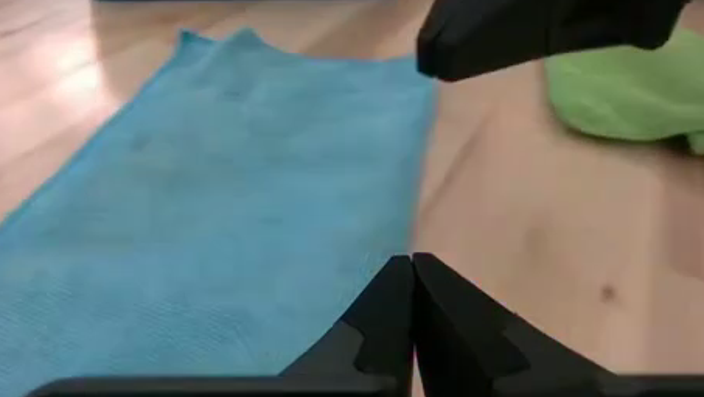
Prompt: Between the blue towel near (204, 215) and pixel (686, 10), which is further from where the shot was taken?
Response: Pixel (686, 10) sits farther back.

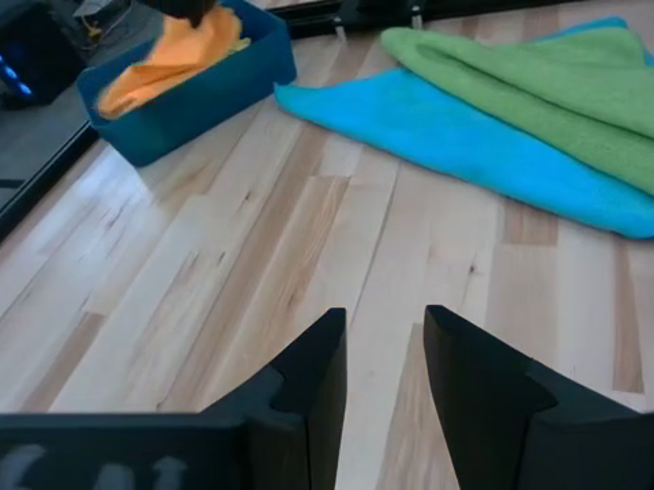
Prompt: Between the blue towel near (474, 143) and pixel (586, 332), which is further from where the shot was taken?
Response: The blue towel near (474, 143) sits farther back.

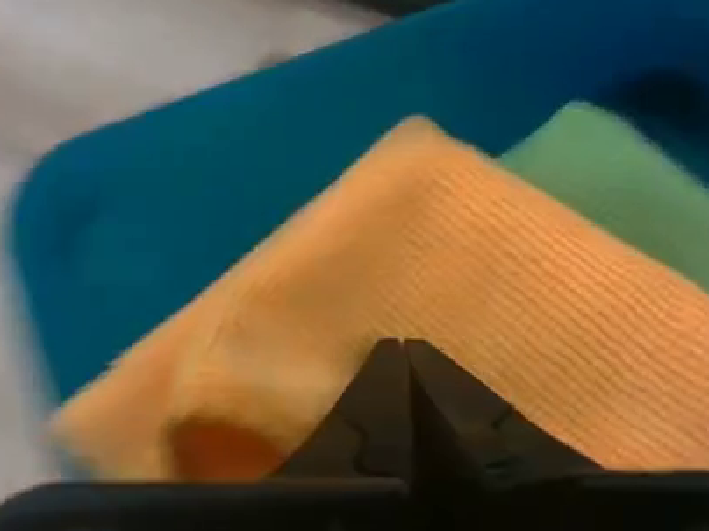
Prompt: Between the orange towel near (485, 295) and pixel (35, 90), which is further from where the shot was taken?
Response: Pixel (35, 90) sits farther back.

